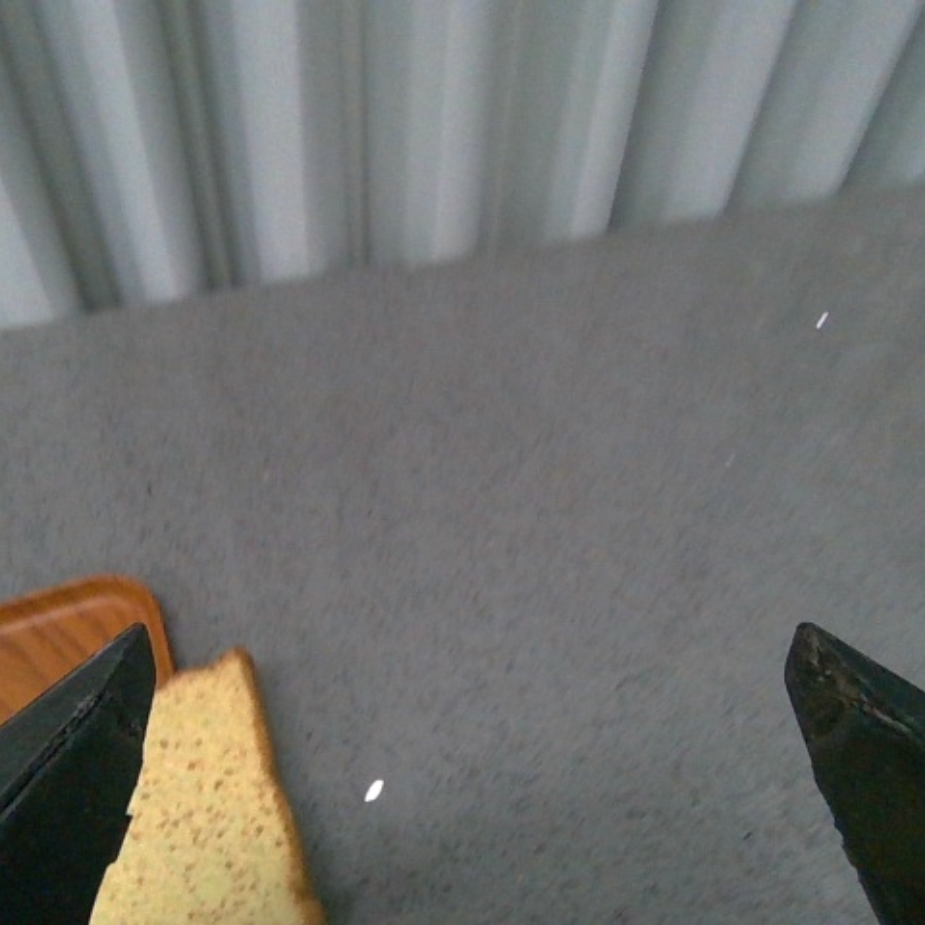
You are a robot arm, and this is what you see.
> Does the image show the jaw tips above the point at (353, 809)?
Yes.
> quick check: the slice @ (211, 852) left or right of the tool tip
Left for the slice @ (211, 852).
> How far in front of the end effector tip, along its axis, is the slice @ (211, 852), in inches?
3.7 in or so.
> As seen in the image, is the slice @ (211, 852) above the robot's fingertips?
No.
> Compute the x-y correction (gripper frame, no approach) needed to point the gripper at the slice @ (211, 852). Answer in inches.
It's 2.9 in to the left and 7.3 in down.
